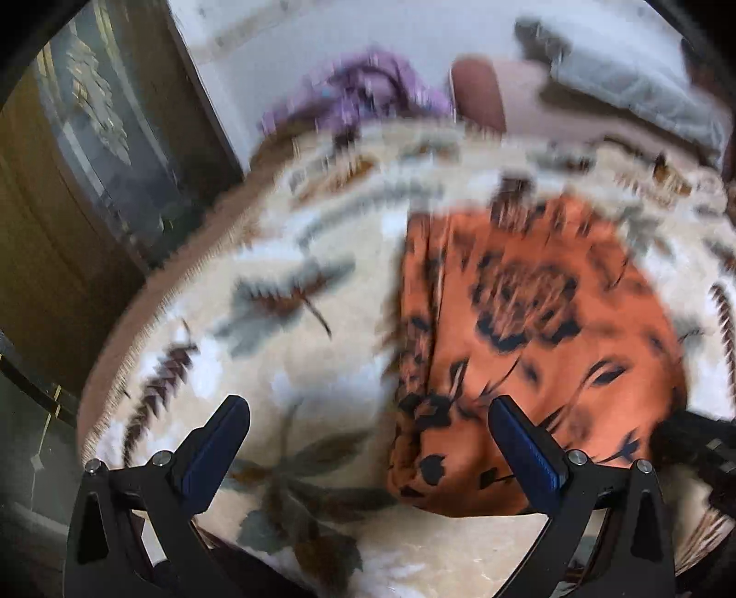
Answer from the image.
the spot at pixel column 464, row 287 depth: 18.0 cm.
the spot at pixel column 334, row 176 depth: 42.6 cm.
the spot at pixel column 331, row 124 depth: 52.6 cm.
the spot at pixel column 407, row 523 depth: 13.6 cm.
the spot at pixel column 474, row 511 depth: 10.1 cm.
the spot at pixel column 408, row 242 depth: 24.2 cm.
